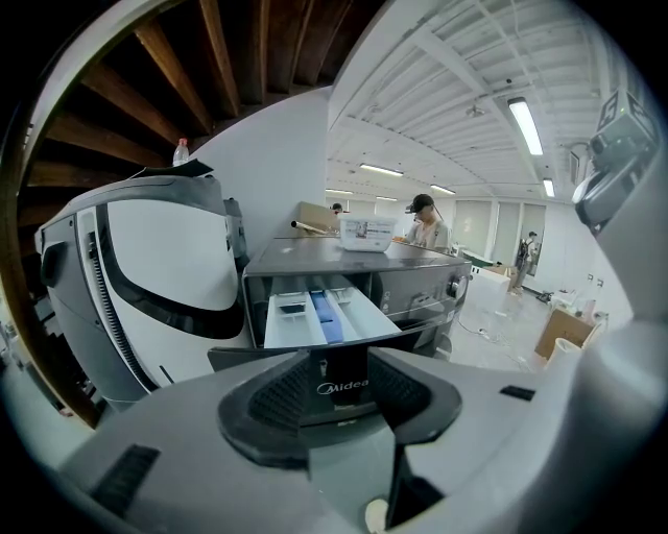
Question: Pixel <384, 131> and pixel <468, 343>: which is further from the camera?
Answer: pixel <384, 131>

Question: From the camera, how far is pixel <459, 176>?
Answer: around 3.20 m

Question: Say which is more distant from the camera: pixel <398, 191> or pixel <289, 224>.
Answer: pixel <398, 191>

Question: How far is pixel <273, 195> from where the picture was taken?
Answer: around 1.39 m

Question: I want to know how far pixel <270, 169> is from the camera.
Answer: around 1.30 m

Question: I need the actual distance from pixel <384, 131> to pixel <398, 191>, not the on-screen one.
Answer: around 2.88 m

